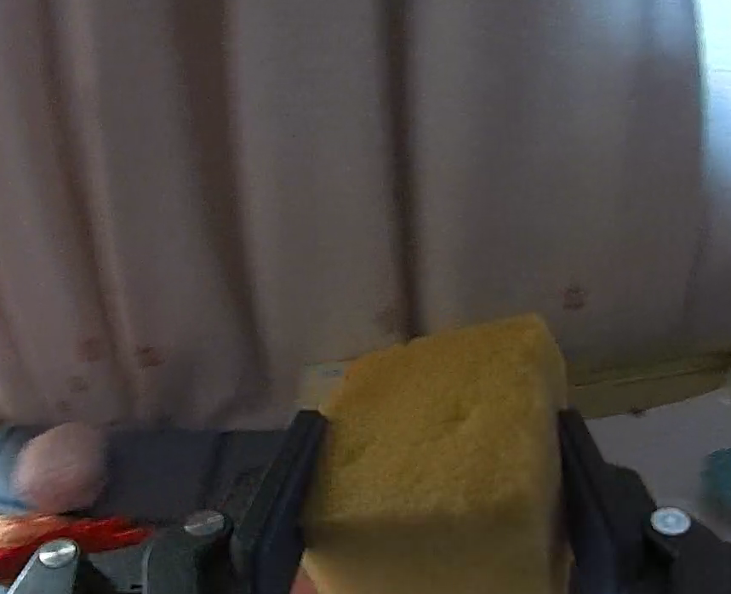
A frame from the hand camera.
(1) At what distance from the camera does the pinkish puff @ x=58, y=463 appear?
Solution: 0.293 m.
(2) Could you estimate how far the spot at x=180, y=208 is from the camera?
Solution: 0.299 m.
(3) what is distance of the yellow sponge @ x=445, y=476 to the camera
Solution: 0.085 m.
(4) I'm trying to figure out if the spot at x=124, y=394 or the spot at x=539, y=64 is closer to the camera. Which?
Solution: The spot at x=539, y=64.
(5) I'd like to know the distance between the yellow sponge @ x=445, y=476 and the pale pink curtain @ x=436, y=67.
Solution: 0.249 m.
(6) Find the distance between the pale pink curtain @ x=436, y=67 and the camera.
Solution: 0.274 m.
